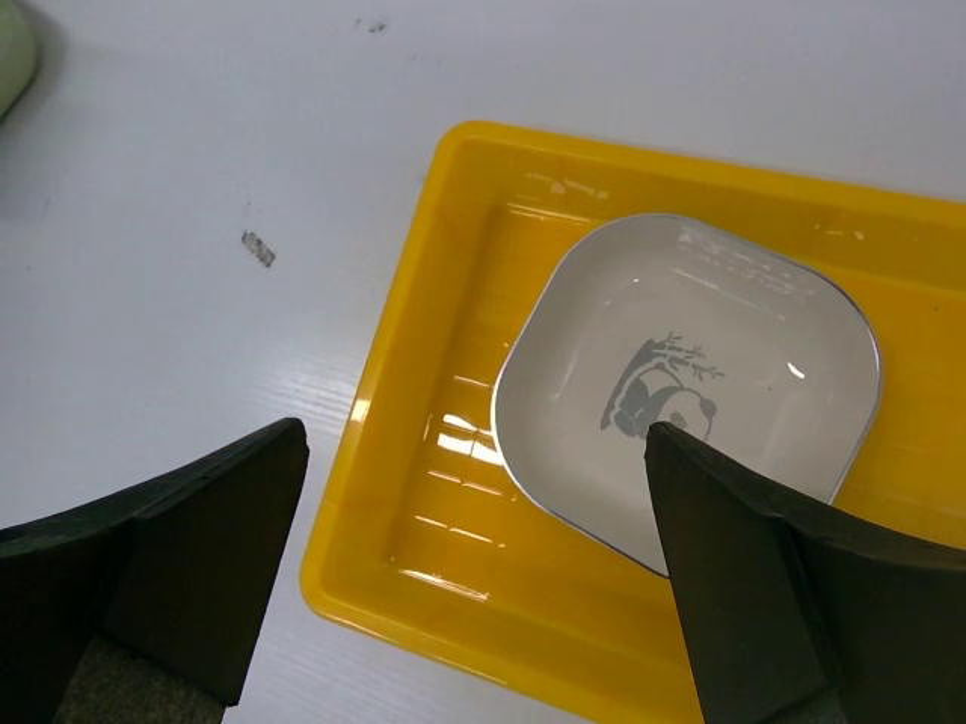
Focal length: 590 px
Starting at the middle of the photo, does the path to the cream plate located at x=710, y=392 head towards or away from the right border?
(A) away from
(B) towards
B
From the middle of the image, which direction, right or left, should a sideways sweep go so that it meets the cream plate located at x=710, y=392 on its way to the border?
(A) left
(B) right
B
